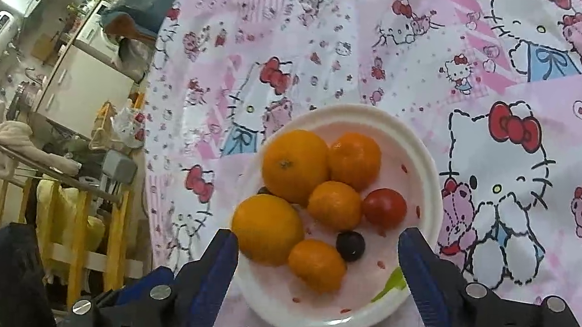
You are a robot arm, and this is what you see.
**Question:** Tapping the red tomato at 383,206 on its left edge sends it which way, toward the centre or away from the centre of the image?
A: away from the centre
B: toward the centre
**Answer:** A

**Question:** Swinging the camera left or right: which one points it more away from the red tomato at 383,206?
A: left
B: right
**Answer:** A

